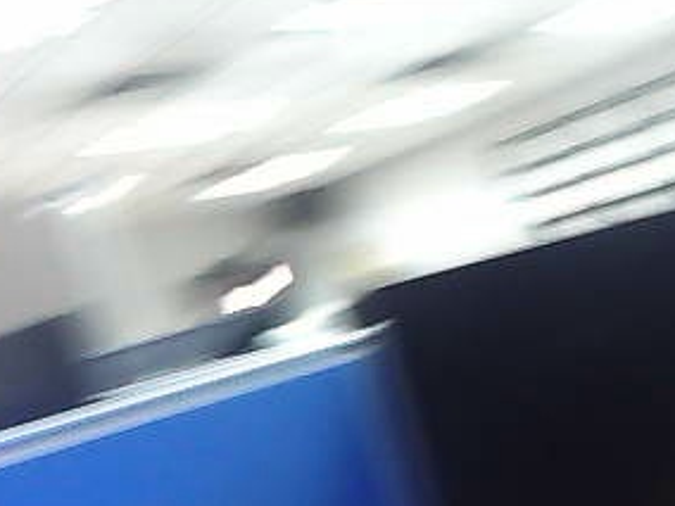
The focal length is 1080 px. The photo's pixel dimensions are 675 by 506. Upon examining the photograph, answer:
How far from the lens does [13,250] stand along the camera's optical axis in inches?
227.40

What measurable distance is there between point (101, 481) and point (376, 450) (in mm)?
273

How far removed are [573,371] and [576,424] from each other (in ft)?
0.10

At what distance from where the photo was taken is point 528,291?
640 mm

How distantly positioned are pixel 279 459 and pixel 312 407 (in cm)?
5.8

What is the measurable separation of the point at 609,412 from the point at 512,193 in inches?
223.54

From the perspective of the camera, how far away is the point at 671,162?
18.447 feet

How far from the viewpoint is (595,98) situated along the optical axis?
237.97 inches

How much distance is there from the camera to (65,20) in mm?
4252

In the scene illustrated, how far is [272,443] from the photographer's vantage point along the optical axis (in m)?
0.93

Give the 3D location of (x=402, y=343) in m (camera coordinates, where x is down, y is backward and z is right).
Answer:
(0.060, -0.713, 0.043)

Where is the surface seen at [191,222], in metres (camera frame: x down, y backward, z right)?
(-0.182, -6.568, -0.866)

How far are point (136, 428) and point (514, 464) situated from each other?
0.33 meters

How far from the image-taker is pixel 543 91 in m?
6.23

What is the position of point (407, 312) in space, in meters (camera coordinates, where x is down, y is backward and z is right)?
(0.039, -0.704, 0.046)

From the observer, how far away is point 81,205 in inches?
243.13

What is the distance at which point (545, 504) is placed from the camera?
65.5 centimetres
